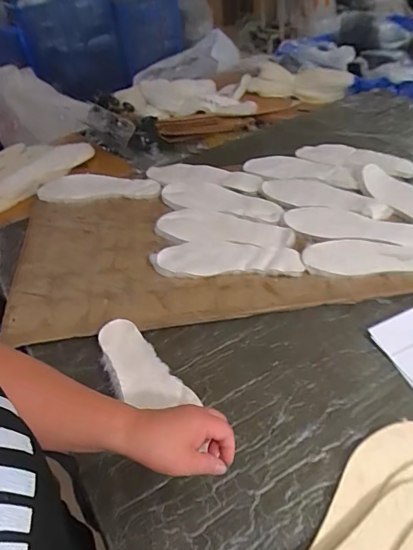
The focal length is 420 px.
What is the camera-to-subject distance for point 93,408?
0.435 m

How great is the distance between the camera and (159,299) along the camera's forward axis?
2.427 feet

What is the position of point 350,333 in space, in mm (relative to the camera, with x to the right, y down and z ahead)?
(229, 93, 671)

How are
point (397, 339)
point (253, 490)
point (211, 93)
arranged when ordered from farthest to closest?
point (211, 93)
point (397, 339)
point (253, 490)

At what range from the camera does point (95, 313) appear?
0.712 meters

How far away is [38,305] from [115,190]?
0.334 meters

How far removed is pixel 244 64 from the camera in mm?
1411

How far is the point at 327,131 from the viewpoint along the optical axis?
112.8 centimetres

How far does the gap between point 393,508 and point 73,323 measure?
1.697ft

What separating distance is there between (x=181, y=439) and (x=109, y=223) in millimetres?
555

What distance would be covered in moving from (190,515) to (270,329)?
0.300 metres

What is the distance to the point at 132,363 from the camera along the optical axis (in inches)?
24.68

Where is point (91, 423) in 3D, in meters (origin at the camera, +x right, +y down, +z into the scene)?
(-0.117, 0.151, 0.428)

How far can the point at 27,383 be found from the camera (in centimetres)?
43.0

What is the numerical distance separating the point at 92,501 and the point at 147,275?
0.385 metres

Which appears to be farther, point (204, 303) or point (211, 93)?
point (211, 93)

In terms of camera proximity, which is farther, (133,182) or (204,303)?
(133,182)

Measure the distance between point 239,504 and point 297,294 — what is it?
0.353m

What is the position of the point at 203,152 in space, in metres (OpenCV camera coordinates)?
(-0.008, -0.348, 1.196)

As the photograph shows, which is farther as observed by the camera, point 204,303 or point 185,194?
point 185,194

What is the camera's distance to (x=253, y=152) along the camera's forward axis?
1.124 metres

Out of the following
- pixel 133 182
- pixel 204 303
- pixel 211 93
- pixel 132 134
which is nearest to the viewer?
pixel 204 303

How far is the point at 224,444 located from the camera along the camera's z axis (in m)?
0.471
